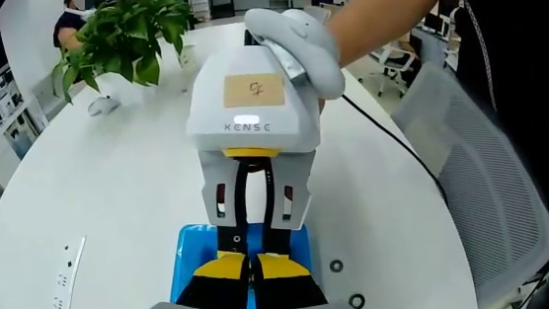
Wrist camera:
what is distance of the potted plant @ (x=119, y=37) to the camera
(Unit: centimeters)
31.9 cm
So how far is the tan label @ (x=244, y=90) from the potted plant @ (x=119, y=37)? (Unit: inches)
16.9 in
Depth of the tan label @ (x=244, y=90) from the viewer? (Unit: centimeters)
8.4 cm
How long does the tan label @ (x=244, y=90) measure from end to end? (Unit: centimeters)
2.5 cm
